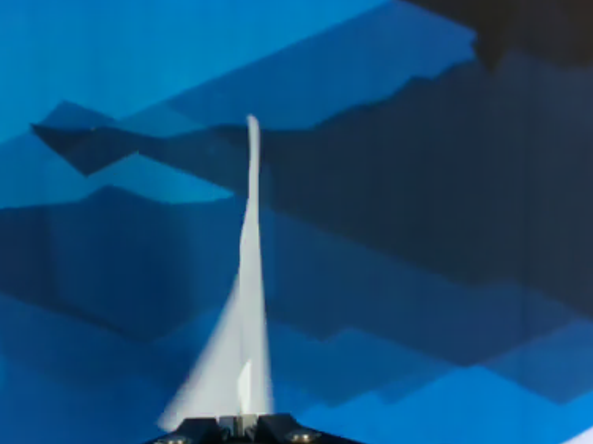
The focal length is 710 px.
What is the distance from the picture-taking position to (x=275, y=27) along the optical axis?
1.689ft

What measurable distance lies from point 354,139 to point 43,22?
0.238m

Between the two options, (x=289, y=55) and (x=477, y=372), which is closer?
(x=289, y=55)

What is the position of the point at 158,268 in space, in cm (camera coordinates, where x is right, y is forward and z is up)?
(-10.5, 53.7, -3.5)

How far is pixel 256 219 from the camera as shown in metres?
0.539

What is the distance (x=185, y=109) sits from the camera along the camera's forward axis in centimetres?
51.8

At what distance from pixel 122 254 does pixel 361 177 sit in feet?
0.625

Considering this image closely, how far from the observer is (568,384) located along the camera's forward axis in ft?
1.951

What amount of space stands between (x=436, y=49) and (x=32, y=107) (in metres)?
0.295

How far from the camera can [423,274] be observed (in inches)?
22.17

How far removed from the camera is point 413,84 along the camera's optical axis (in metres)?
0.534

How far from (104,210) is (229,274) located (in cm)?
10.6

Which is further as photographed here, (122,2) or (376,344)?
(376,344)

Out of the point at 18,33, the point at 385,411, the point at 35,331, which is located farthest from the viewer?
the point at 385,411

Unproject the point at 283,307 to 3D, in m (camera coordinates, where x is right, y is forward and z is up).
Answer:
(-0.010, 0.555, -0.067)

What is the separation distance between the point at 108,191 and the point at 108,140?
37 millimetres

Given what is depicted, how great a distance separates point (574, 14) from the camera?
539mm

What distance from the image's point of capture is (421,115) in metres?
0.539

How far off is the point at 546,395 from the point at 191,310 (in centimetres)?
29.7

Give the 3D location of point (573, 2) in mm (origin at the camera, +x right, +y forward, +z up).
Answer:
(199, 537, 159)

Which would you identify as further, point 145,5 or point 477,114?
point 477,114

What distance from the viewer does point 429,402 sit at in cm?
58.4

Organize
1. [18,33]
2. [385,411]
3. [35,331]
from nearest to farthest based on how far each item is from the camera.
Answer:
1. [18,33]
2. [35,331]
3. [385,411]
